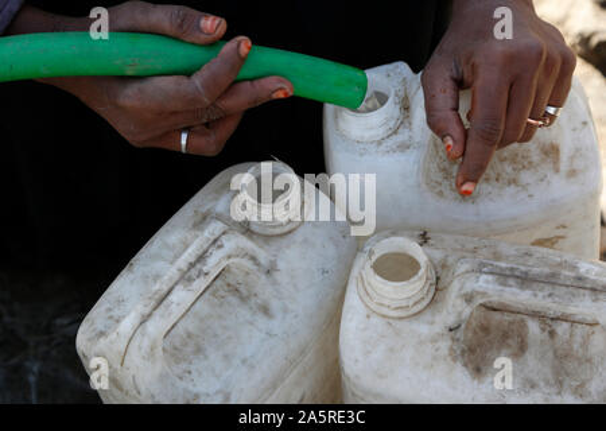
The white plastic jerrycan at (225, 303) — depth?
71.6 cm

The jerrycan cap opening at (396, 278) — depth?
70.8 cm

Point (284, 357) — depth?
70.6 cm

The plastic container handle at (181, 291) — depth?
69.6 cm

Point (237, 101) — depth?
70.1 cm

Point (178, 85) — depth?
67.9 cm

